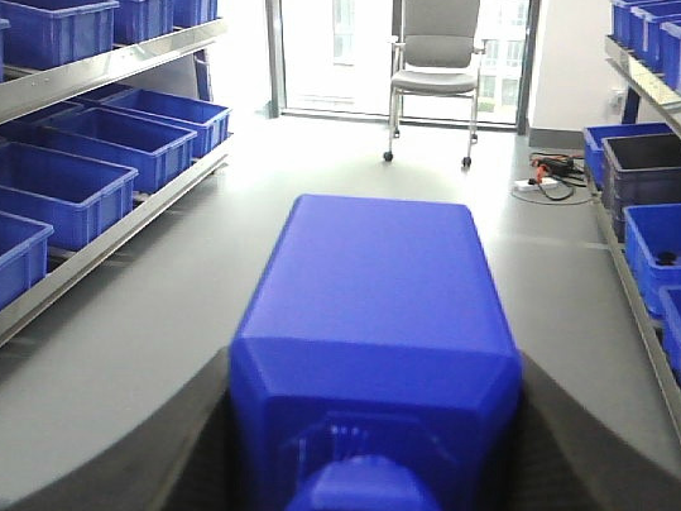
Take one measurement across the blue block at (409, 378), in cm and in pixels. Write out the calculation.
Actual size ≈ 4.6 cm
Endpoints: (229, 378), (522, 378)
Apparent size = 522 - 229 = 293 px
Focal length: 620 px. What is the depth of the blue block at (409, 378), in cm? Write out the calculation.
Distance = focal length * actual size / apparent size = 620 * 4.6 / 293 = 9.7 cm
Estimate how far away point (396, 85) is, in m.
3.461
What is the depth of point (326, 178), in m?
3.187
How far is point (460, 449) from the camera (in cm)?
9.2
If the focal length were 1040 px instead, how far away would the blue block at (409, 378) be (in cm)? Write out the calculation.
Distance = focal length * actual size / apparent size = 1040 * 4.6 / 293 = 16.3 cm
